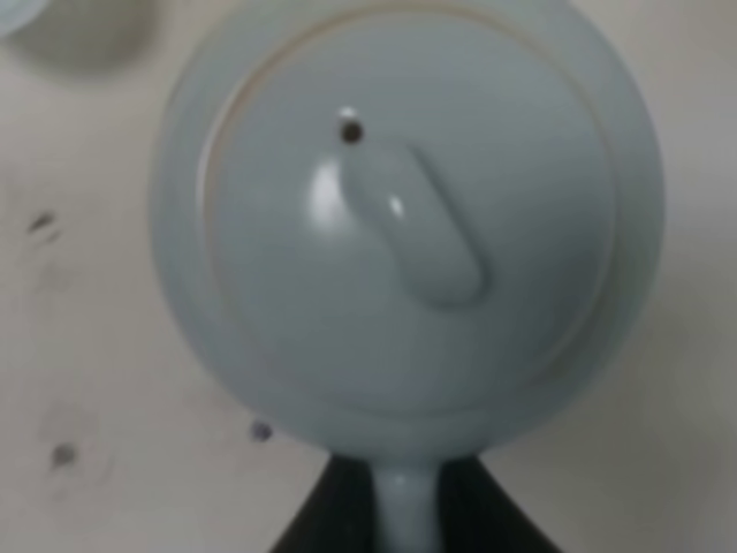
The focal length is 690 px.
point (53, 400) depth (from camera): 25.3cm
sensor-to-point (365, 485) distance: 10.2cm
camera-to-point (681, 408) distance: 31.6cm
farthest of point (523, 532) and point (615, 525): Point (615, 525)
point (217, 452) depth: 26.9cm
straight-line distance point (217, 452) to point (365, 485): 18.0cm
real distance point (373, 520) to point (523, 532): 2.4cm
